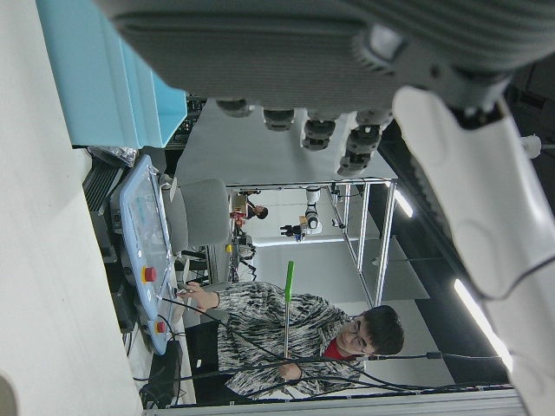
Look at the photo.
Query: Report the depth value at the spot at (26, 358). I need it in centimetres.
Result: 42.1
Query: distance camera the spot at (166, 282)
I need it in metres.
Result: 0.933
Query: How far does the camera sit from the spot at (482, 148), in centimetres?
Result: 7.4
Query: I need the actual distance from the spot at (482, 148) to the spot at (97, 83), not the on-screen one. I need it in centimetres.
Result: 53.2
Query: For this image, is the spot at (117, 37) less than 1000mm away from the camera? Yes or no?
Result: yes
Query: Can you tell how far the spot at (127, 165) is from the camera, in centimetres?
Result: 79.7
